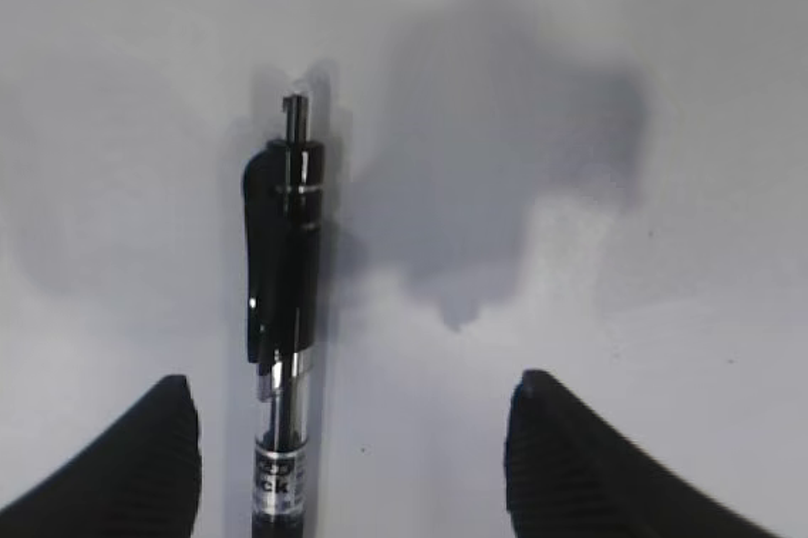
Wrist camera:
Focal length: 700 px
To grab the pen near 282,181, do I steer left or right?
Left
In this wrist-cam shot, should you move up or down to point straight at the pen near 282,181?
Up
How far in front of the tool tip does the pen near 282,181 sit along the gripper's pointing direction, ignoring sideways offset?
3.0 centimetres
